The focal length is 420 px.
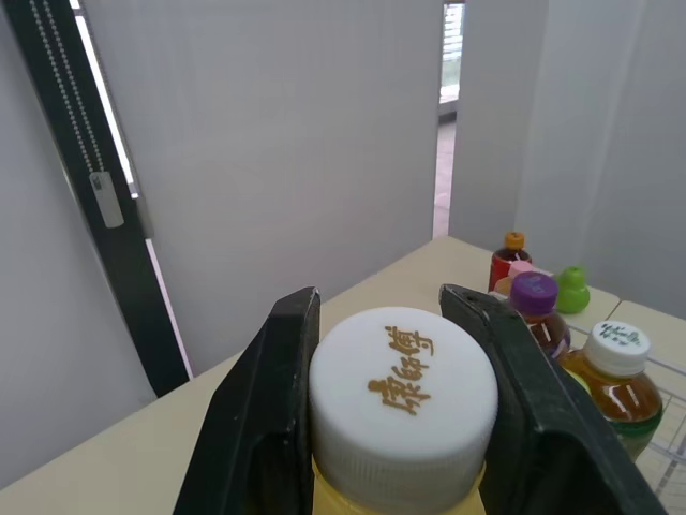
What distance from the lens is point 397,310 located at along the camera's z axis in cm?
8.1

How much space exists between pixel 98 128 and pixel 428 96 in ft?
2.50

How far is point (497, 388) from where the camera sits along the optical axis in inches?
2.67

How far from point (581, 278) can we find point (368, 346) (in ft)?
2.38

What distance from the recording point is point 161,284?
27.27 inches

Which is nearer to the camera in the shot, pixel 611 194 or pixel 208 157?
pixel 208 157

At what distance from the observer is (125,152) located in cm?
57.9

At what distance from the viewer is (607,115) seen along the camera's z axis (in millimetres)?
953

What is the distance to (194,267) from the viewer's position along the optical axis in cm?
72.9

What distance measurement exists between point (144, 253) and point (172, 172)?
0.13 metres

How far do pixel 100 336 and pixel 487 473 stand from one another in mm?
714

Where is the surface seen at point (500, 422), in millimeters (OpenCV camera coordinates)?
(24, 25, 66)

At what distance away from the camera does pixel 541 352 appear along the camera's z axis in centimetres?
7.0

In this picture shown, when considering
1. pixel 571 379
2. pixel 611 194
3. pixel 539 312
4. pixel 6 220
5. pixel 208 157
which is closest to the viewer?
pixel 571 379

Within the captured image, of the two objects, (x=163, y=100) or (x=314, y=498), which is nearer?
(x=314, y=498)

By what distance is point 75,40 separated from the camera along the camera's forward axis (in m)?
0.48

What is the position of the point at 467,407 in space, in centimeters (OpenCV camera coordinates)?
(1.8, 2.2, 6.4)

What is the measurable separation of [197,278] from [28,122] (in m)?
0.34

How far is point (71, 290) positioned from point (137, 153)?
0.22 m

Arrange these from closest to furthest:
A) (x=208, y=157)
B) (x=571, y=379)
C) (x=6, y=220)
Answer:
(x=571, y=379)
(x=6, y=220)
(x=208, y=157)

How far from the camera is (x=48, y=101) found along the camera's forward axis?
48.2cm

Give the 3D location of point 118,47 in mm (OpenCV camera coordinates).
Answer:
(-291, -272, 529)

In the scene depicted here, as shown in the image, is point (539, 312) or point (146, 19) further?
point (146, 19)
